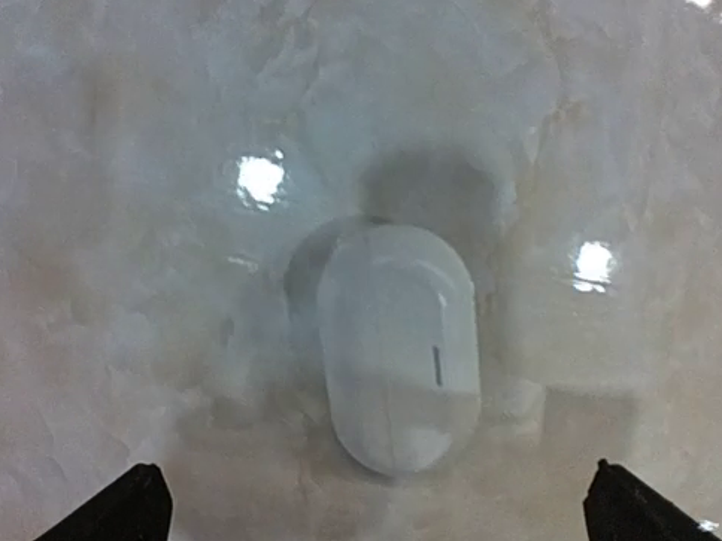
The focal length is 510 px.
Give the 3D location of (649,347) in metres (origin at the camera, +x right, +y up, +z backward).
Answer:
(0.094, -0.027, -0.147)

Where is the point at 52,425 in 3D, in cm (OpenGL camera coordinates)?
(-10.2, -5.3, -14.3)

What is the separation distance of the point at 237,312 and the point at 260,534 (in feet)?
0.250

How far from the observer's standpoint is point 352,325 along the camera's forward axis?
12.9cm

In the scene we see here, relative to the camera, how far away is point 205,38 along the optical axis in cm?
12.8

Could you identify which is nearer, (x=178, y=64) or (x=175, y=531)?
(x=178, y=64)

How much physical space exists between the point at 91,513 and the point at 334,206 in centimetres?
9.6

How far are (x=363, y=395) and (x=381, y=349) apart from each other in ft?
0.044

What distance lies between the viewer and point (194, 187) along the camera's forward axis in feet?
0.441

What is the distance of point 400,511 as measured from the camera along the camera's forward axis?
151 mm

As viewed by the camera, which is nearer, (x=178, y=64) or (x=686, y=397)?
(x=178, y=64)

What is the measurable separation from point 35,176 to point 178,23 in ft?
0.209

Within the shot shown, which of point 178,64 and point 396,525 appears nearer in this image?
point 178,64

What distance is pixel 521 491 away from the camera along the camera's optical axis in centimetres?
15.2

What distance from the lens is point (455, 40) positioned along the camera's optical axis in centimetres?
13.1

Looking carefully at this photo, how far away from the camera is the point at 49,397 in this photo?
0.464 feet

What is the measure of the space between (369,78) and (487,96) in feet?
0.110

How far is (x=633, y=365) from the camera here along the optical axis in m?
0.148

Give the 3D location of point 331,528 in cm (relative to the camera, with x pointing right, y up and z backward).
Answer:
(-1.0, -8.4, -15.1)

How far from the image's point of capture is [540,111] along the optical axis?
0.135 metres
